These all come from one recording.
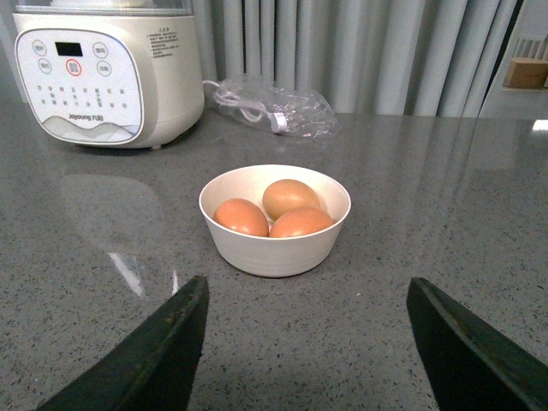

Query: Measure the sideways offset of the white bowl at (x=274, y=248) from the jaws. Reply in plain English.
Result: The horizontal offset in the image from the tool tip to the white bowl at (x=274, y=248) is 0.9 centimetres left.
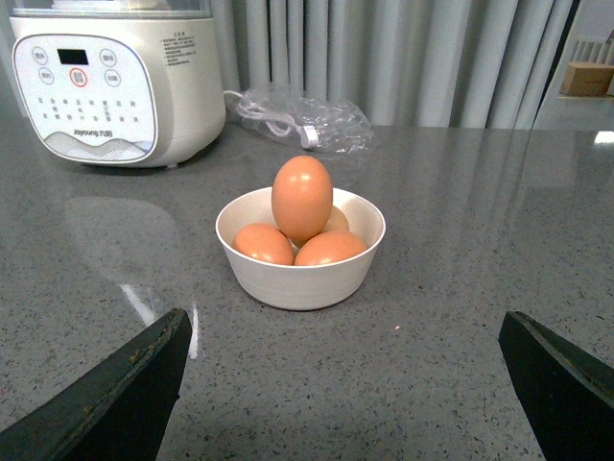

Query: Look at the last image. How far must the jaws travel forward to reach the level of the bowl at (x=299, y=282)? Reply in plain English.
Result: Depth-wise, along the approach, the bowl at (x=299, y=282) lies in front of the fingers by 11.2 centimetres.
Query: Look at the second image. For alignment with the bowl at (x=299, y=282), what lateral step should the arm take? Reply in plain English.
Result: The left/right gap between the gripper fingers and the bowl at (x=299, y=282) measures 1.3 centimetres left.
